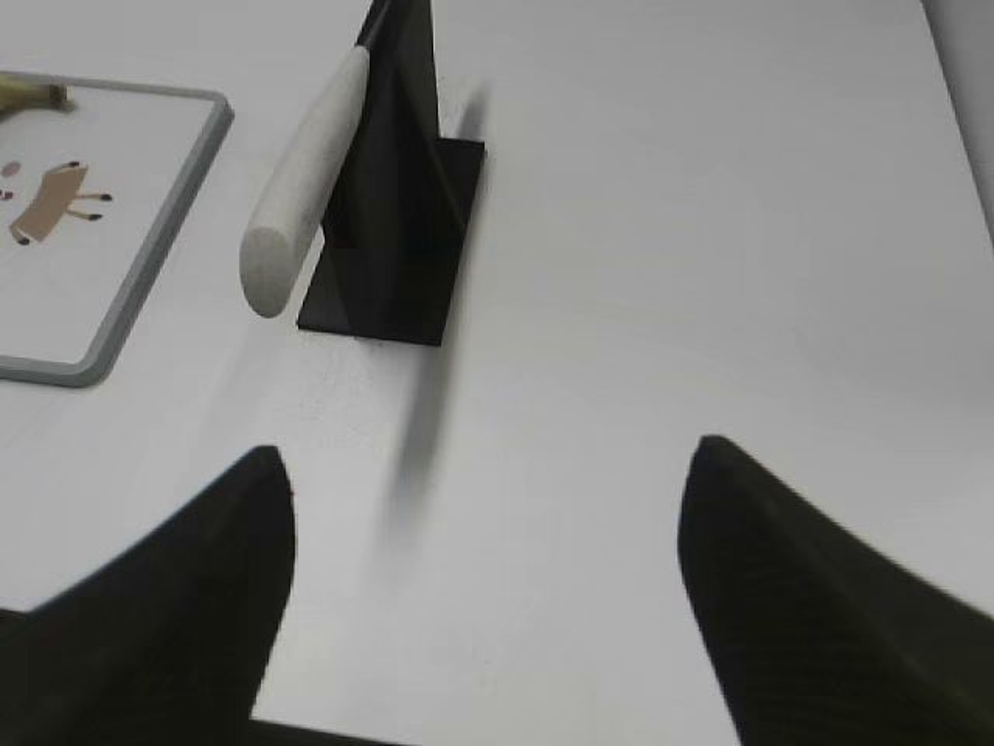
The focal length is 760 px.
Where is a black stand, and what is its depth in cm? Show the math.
Location: (401, 201)
Endpoints: (369, 336), (433, 45)
Size in the image = √((433 − 369)² + (336 − 45)²) = 298 px
Actual size ≈ 16.9 cm
Distance = focal length × actual size ÷ size in the image = 760 × 16.9 ÷ 298 = 43.1 cm
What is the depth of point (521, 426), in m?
0.382
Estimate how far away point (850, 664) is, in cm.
7.5
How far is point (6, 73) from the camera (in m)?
0.521
